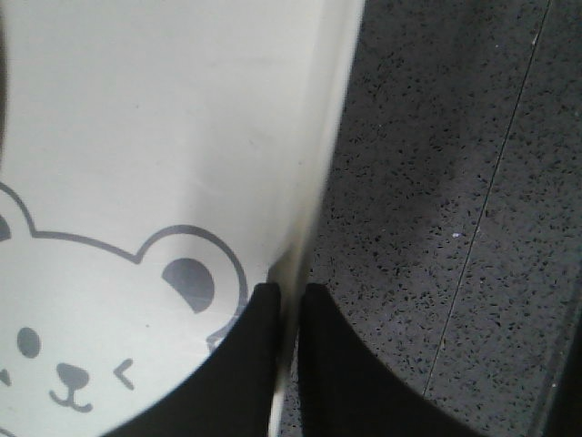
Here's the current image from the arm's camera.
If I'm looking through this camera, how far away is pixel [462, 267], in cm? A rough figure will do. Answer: approximately 24 cm
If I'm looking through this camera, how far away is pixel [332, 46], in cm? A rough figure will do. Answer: approximately 13 cm
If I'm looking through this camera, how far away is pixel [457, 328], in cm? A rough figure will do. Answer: approximately 24 cm
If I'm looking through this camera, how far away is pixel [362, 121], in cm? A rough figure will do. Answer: approximately 25 cm
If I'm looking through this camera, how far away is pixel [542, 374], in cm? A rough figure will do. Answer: approximately 23 cm
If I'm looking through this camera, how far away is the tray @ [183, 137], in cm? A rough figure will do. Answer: approximately 13 cm
